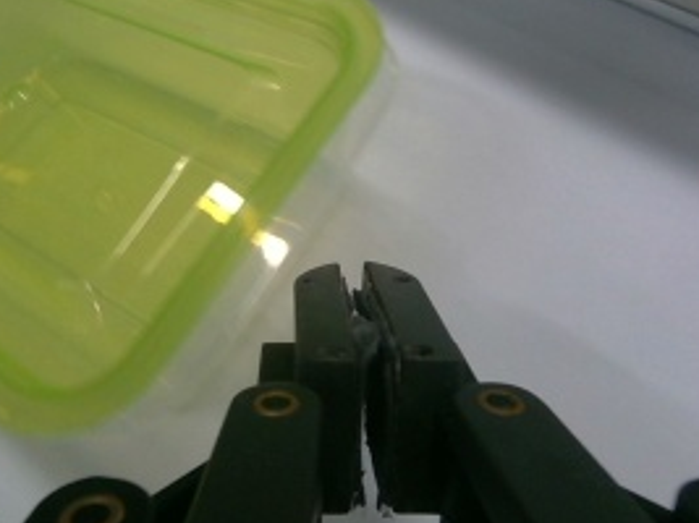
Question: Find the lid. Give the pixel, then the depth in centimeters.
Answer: column 48, row 163, 17.8 cm

